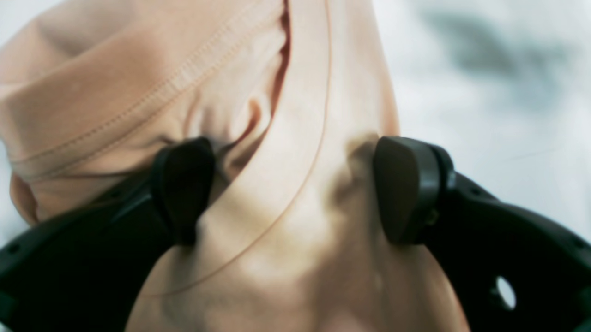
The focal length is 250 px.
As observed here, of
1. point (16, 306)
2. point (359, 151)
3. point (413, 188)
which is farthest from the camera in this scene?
point (359, 151)

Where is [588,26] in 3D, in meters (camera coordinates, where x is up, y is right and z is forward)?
(0.077, 0.154, 0.130)

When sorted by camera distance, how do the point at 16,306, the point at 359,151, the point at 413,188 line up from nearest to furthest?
the point at 16,306, the point at 413,188, the point at 359,151

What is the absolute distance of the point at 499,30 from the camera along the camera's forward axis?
13.2 cm

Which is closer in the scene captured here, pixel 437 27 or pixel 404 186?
pixel 404 186

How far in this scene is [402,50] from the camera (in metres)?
0.135

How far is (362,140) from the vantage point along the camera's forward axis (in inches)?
3.98

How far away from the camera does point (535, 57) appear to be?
5.10 inches

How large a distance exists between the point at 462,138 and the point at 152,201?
139 mm

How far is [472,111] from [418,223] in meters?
0.089

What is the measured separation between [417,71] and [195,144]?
0.386ft

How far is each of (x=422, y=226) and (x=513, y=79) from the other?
11.2 cm

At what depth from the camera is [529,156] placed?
0.125 m

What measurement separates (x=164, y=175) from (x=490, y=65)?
6.36 inches

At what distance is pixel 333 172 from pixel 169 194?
57mm

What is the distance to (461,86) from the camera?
13.1 centimetres

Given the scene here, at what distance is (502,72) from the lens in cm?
13.0

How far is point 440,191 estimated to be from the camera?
70 mm

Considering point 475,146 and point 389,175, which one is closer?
point 389,175

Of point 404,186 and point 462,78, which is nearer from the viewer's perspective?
point 404,186

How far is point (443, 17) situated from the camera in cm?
13.5

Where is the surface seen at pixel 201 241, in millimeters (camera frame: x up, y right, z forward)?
(-25, -34, 87)

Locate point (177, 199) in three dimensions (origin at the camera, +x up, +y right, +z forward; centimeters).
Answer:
(-1.0, -3.8, 7.7)
